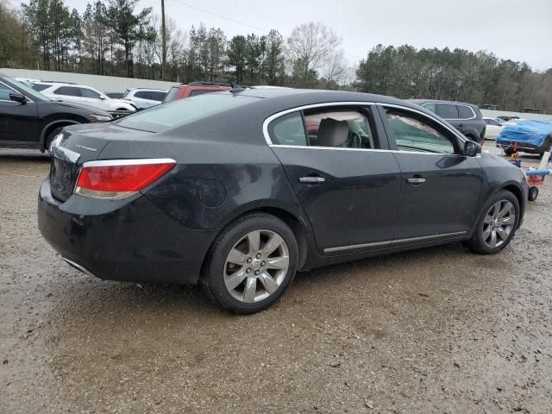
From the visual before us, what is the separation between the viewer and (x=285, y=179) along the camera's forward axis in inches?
122

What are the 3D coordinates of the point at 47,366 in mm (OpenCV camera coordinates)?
(-1250, 874, 2467)

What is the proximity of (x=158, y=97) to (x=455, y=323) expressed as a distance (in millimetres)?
20094

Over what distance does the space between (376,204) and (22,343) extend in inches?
103

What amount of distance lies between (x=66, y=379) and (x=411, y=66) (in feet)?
249

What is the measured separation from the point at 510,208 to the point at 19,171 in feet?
25.2

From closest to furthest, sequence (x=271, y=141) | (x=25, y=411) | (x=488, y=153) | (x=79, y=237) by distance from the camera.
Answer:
1. (x=25, y=411)
2. (x=79, y=237)
3. (x=271, y=141)
4. (x=488, y=153)

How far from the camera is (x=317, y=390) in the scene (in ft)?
7.95

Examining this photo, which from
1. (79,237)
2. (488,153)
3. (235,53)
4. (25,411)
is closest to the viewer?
(25,411)

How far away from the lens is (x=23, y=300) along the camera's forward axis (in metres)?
3.20

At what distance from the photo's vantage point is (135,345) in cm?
273

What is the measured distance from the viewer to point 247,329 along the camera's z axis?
9.78ft

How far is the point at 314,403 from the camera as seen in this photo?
2.32 metres

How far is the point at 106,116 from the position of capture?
8.97 meters

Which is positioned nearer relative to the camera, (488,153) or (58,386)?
(58,386)

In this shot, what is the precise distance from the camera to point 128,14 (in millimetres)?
52188

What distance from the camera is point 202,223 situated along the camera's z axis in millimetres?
2793

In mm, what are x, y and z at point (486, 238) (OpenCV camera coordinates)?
(2175, 326, 4680)

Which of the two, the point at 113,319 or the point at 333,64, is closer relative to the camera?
the point at 113,319

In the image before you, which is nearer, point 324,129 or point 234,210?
point 234,210

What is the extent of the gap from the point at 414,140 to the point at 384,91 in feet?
214

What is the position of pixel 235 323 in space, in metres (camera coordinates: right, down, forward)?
(-0.28, 0.78, 3.03)

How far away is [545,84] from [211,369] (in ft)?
289
